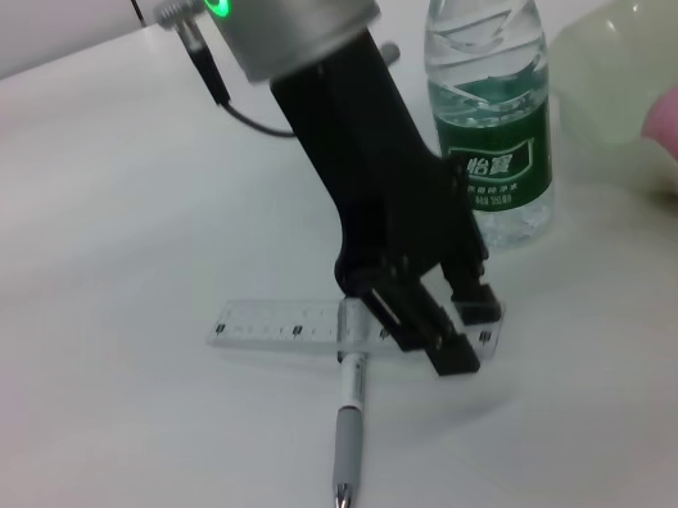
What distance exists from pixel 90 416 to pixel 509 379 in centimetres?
21.4

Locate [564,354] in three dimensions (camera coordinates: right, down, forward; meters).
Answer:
(0.107, 0.048, 0.365)

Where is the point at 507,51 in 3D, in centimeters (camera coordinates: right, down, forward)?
(7.8, -9.3, 35.7)

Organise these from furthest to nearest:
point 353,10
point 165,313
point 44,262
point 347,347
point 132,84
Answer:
point 132,84, point 44,262, point 165,313, point 347,347, point 353,10

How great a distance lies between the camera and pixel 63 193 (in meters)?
0.586

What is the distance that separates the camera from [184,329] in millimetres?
442

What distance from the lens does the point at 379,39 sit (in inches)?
26.16

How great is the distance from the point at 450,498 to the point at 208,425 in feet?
0.416

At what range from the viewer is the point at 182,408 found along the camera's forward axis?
0.395 m

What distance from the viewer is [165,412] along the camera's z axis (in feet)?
1.302

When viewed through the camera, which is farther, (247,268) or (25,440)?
(247,268)

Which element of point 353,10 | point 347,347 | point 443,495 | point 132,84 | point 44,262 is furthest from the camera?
point 132,84

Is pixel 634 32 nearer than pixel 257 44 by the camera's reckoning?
No

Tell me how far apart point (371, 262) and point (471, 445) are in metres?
0.104

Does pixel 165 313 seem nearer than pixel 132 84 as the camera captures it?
Yes

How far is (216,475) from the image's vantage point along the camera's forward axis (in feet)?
1.181

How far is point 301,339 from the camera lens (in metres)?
0.413

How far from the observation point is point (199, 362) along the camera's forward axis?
418mm

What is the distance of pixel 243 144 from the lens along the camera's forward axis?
1.914 ft

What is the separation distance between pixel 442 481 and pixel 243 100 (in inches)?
15.61

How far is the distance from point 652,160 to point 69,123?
48.4 cm

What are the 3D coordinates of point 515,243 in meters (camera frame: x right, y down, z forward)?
(0.098, -0.006, 0.428)

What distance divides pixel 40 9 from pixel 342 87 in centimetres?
59.7
